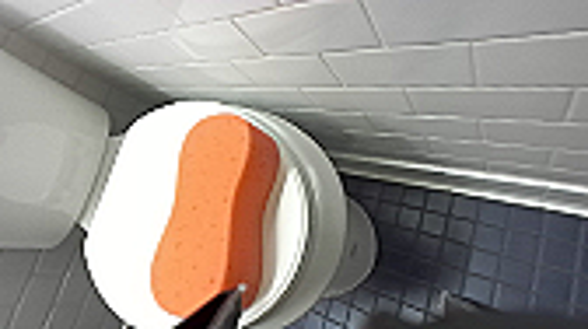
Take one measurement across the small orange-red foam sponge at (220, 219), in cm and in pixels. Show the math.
Physical size ~ 10.7 cm
Edge pixels: (173, 208), (262, 230)
Size in the image = sqrt((262 - 173)**2 + (230 - 208)**2) = 92 px
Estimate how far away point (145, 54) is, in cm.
54.3
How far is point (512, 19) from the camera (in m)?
0.230
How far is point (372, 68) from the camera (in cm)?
35.8
